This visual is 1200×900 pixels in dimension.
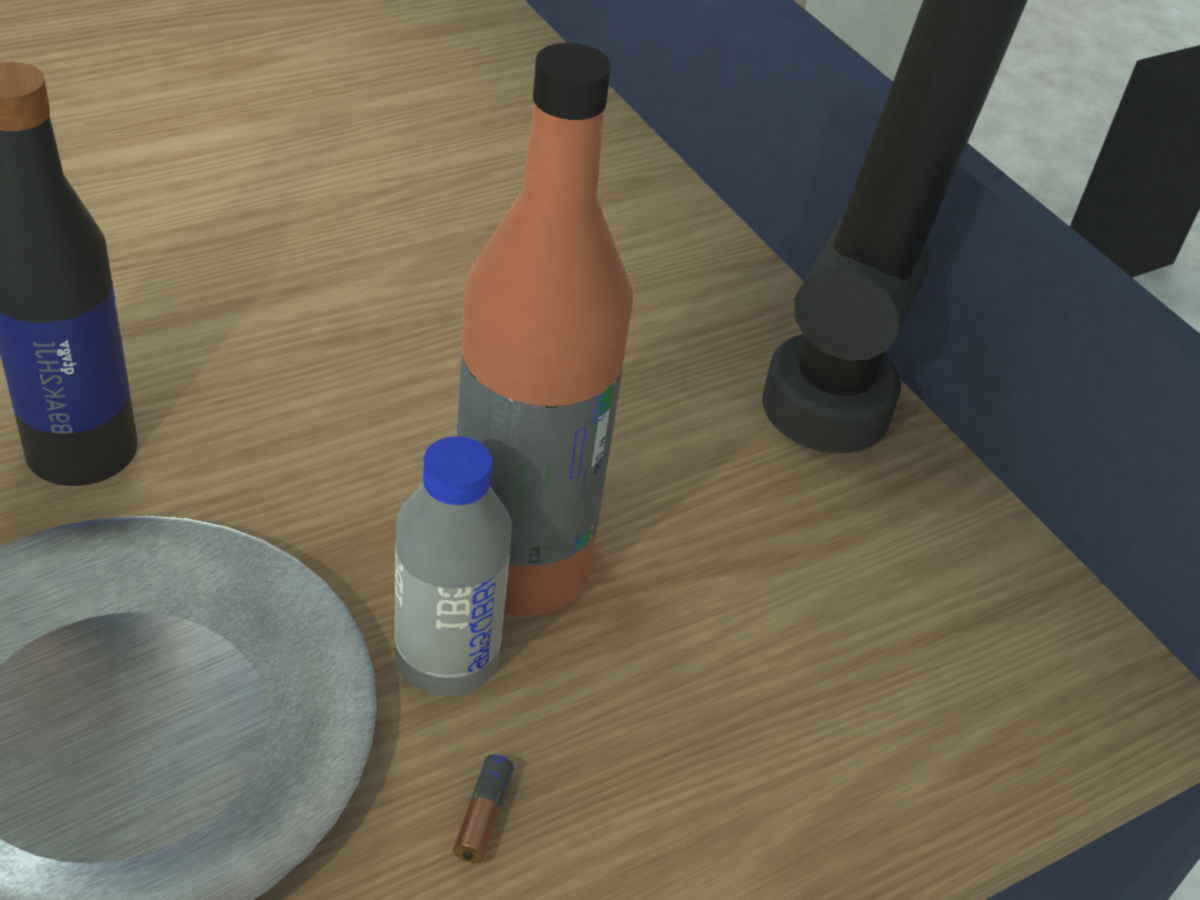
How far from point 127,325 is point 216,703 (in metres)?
0.292

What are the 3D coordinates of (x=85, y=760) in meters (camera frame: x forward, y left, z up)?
(0.671, 0.236, -0.142)

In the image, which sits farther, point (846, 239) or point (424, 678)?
point (846, 239)

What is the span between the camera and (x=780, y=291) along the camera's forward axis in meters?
0.984

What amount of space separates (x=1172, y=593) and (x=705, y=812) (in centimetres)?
28.6

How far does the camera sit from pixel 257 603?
736mm

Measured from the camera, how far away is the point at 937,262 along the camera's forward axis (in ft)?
2.851

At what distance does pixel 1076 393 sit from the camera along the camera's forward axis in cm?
80.0

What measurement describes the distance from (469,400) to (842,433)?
0.271m

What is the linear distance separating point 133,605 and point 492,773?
0.675 ft

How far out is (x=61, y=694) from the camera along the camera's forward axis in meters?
0.695

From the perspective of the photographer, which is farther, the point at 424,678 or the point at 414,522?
the point at 424,678

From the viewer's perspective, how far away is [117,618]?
2.394 ft

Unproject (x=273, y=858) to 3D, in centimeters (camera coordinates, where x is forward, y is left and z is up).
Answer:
(63.2, 14.1, -17.6)

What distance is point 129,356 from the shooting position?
2.857 ft

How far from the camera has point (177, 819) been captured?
0.655 meters

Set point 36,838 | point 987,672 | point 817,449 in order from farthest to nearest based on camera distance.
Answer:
point 817,449 → point 987,672 → point 36,838
